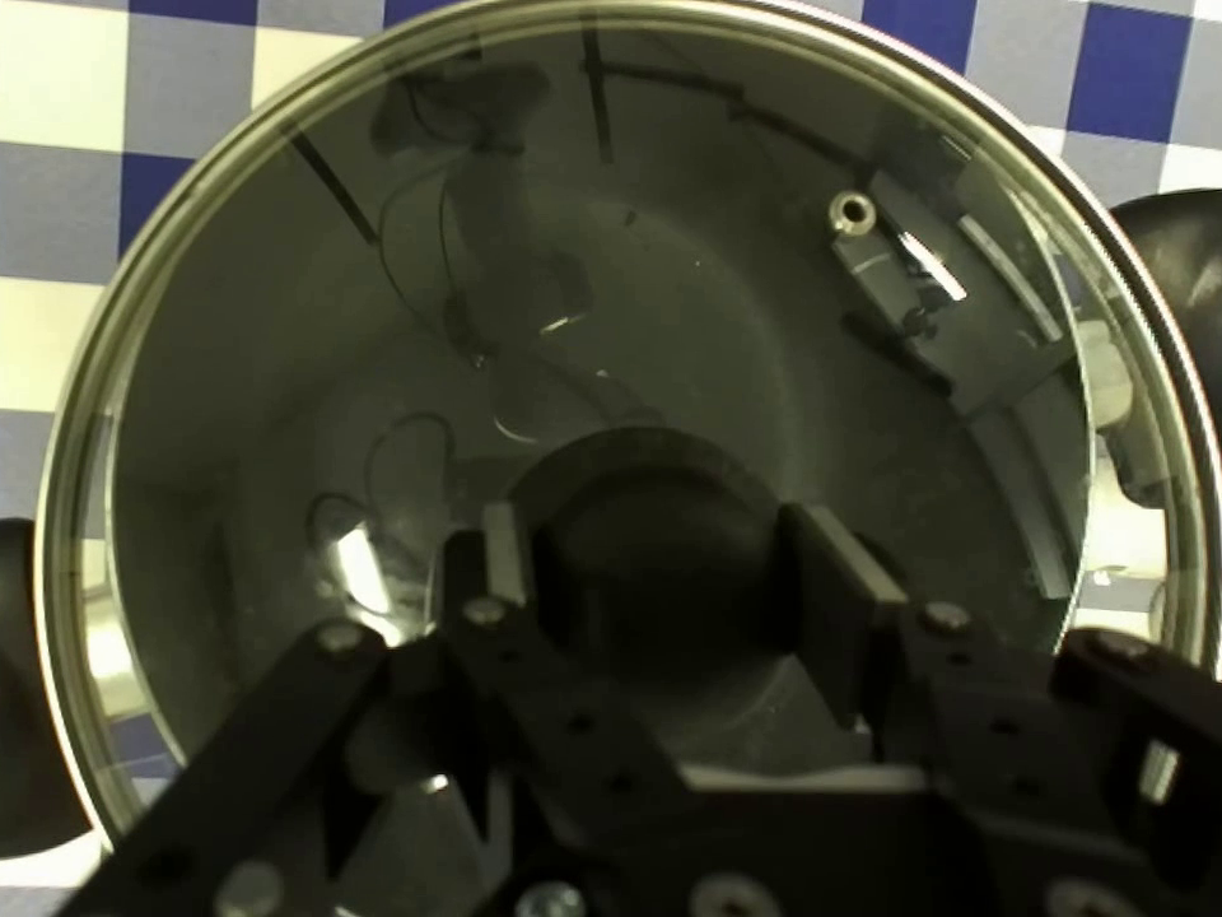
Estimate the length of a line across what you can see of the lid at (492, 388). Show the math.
Physical size ~ 23.1 cm
Opposite edges: (50, 458), (1147, 286)
Apparent size = sqrt((1147 - 50)**2 + (458 - 286)**2) = 1110 px
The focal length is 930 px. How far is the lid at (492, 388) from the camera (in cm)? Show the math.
Depth = focal length * physical size / apparent size = 930 * 23.1 / 1110 = 19.4 cm
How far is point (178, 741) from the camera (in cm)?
20.6
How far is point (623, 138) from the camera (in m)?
0.20
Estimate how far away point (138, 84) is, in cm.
30.2
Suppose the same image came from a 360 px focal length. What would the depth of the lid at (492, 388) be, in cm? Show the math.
Depth = focal length * physical size / apparent size = 360 * 23.1 / 1110 = 7.5 cm
